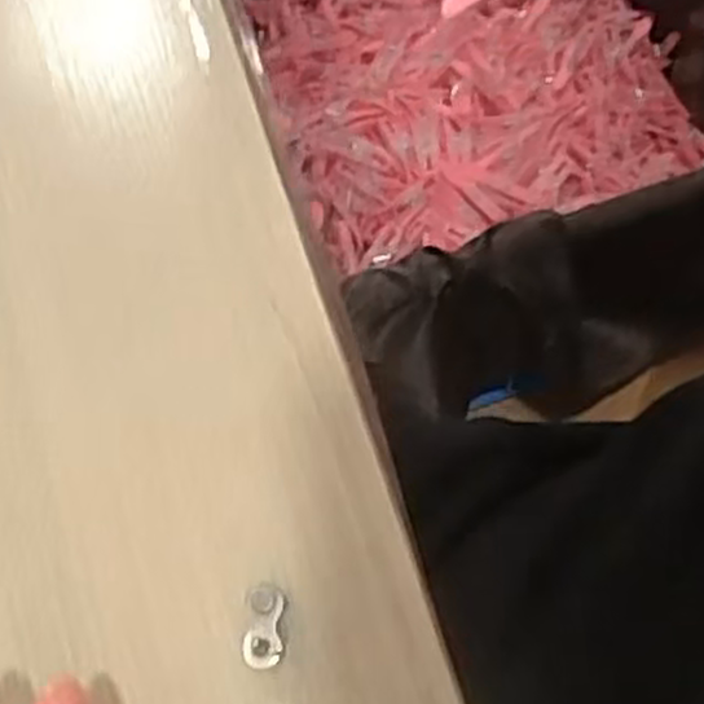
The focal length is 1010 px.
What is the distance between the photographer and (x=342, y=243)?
950 mm

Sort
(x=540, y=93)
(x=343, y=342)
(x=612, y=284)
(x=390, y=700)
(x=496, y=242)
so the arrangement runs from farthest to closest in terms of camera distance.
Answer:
(x=540, y=93)
(x=612, y=284)
(x=496, y=242)
(x=343, y=342)
(x=390, y=700)

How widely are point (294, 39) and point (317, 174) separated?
8.99 inches

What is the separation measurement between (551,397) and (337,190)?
12.49 inches

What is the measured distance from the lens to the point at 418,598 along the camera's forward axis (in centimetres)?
30.7

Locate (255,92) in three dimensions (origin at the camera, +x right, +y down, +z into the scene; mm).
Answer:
(-35, -95, 371)

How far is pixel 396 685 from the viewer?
29.7 centimetres

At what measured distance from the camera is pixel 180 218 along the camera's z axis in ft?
1.17

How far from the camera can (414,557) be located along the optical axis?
31.2 cm

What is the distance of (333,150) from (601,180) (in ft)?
0.84

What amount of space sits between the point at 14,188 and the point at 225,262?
81mm

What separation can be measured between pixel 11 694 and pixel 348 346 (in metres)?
0.15

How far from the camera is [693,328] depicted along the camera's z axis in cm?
93.2

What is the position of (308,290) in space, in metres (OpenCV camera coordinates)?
(-0.015, -0.021, 0.345)

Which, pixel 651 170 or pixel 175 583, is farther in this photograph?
pixel 651 170

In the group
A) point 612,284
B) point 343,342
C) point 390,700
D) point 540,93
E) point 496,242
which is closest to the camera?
point 390,700

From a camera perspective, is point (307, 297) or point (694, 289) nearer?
point (307, 297)

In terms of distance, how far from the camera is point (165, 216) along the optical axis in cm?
35.7

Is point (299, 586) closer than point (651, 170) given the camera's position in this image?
Yes

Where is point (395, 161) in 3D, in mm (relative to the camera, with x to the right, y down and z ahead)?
(40, -176, 927)

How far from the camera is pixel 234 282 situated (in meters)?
0.35

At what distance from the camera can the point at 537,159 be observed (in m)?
0.92

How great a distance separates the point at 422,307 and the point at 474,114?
302 mm
